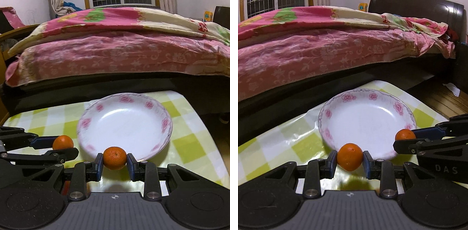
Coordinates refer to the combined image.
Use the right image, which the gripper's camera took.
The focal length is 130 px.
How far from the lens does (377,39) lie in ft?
1.117

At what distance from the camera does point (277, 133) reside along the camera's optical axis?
0.767 ft

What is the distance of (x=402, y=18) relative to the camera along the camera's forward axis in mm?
579

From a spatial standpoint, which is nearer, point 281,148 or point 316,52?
point 281,148

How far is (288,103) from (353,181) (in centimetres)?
20.3

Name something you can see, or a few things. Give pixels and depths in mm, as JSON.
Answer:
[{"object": "glossy green-and-white checked cloth", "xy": [278, 141], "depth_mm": 223}, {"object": "pink floral quilt", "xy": [313, 53], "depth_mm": 253}]

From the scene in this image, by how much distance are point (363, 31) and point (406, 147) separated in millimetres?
340

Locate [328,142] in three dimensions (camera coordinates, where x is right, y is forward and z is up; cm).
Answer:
(-3.8, 19.6, -4.2)

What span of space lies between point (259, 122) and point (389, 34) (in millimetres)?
461

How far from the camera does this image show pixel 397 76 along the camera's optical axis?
18.35 inches

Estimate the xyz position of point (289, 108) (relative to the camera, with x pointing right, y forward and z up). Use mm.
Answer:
(-139, 264, 15)

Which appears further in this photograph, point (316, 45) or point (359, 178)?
point (316, 45)

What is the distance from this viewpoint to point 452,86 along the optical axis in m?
1.053

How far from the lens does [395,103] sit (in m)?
0.280

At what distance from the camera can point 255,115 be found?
21.6 cm

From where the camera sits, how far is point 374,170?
0.338 feet

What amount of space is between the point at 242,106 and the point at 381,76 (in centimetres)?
39.6

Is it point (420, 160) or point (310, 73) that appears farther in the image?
point (310, 73)
